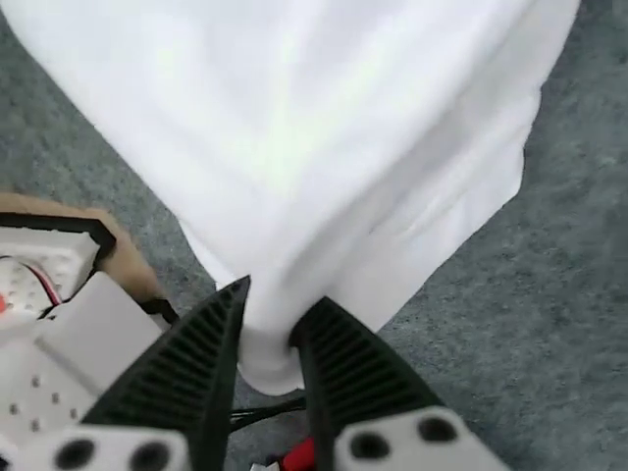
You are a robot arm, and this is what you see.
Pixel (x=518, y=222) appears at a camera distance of 0.181 metres.
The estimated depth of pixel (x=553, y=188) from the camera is 0.172 metres.
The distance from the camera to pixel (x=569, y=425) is 0.238 metres.
